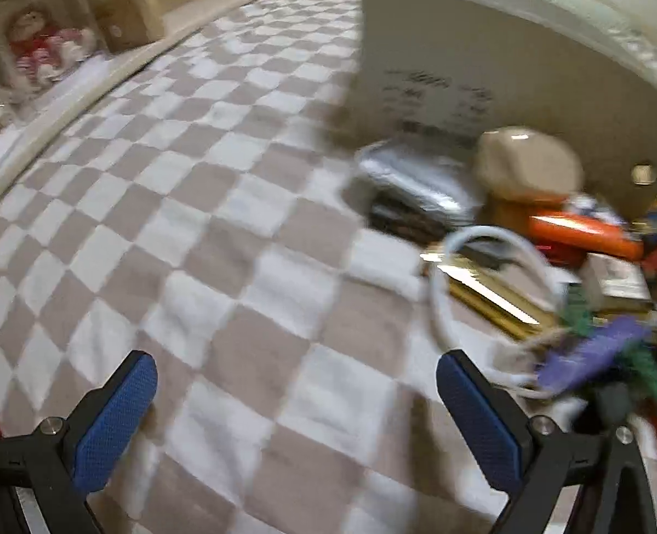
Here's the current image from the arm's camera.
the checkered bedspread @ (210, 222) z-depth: 17.7 centimeters
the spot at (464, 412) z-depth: 9.0 centimeters
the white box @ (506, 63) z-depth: 15.0 centimeters
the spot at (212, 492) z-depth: 10.1 centimeters
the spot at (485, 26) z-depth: 13.7 centimeters
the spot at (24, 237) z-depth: 17.8 centimeters
